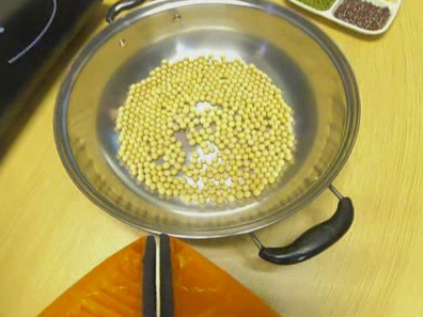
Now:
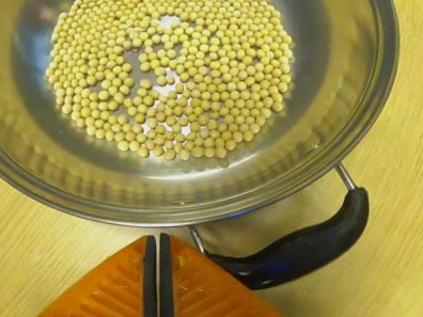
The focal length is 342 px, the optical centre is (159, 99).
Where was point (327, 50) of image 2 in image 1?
[315, 113]
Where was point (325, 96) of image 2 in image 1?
[319, 143]
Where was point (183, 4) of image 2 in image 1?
[210, 92]
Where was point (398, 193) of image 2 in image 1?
[390, 192]
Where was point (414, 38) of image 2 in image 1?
[380, 80]
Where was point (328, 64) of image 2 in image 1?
[317, 122]
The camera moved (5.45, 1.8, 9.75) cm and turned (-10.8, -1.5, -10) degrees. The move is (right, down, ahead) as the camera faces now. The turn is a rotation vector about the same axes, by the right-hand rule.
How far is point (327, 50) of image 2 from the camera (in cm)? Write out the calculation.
Same point in image 1: (315, 113)
Lens distortion: too large to triangulate
Depth by eye ≈ 19.2 cm
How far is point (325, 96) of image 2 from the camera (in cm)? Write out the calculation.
Same point in image 1: (319, 143)
Lens distortion: too large to triangulate
Depth by eye ≈ 17.9 cm
